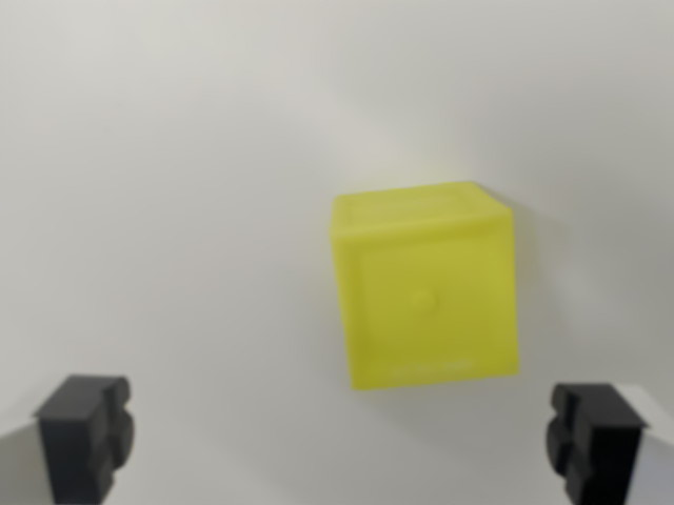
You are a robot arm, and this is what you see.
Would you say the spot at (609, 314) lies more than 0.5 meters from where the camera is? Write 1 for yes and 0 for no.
0

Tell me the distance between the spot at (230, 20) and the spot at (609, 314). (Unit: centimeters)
approximately 18.8 centimeters

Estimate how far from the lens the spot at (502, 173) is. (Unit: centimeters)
approximately 20.6 centimeters

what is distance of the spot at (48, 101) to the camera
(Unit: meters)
approximately 0.201 meters

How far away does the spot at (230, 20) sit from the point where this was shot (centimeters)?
approximately 19.3 centimeters

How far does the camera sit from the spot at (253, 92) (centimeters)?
approximately 19.9 centimeters

